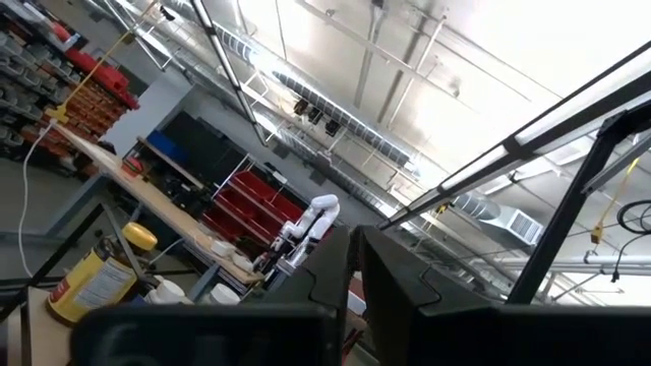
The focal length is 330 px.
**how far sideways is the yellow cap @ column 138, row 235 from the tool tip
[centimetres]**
Left by 27.6 cm

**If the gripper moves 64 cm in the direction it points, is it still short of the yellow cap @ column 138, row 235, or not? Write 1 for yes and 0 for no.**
0

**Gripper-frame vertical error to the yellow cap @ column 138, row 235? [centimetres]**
Down by 16.6 cm

